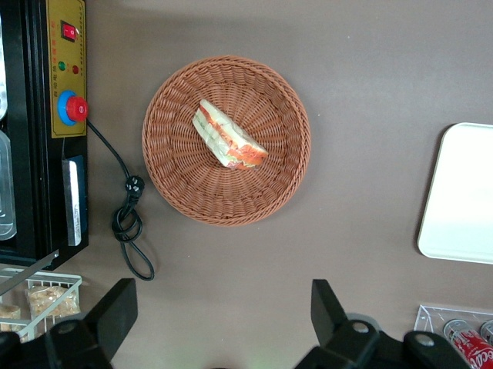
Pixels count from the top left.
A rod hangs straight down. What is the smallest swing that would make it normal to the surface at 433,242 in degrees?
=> 1°
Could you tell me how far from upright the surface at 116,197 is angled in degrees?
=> 90°
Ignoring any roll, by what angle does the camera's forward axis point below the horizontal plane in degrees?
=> 78°
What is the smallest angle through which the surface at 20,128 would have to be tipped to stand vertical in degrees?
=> 88°
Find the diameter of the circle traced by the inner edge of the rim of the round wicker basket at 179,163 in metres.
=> 0.272 m
